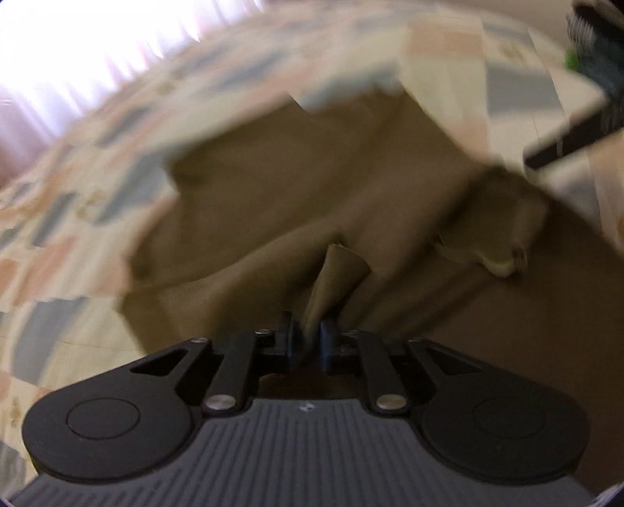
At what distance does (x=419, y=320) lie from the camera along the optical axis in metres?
0.157

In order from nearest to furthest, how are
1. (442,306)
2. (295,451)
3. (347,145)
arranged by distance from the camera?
(295,451) → (442,306) → (347,145)

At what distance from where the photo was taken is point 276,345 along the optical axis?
97 mm

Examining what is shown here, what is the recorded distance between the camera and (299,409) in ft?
0.201

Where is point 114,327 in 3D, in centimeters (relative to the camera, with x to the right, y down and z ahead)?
(-19.8, 7.3, 24.2)

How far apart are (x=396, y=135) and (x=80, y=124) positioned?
3.214ft

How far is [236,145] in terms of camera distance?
0.963 ft

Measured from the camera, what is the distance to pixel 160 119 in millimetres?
451

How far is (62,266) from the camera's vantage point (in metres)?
0.312

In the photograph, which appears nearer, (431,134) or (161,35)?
(431,134)

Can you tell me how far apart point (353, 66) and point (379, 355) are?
398mm

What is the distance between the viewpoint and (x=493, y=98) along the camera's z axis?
10.77 inches

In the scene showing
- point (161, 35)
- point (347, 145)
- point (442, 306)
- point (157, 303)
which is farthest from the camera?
point (161, 35)

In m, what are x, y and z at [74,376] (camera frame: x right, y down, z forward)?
(-0.251, 0.128, 0.216)

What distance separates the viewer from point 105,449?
1.58 inches

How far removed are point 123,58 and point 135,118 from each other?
1081 mm

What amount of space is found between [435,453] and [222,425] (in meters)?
0.045

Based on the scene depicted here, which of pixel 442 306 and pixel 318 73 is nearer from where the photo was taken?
pixel 442 306

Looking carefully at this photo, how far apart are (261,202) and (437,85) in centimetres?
26.1

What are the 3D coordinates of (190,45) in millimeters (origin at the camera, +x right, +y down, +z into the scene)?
(-408, -712, 747)

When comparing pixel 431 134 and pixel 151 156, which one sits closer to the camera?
pixel 431 134

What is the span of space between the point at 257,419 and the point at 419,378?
4.7 centimetres

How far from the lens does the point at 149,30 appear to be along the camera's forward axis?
3.328ft
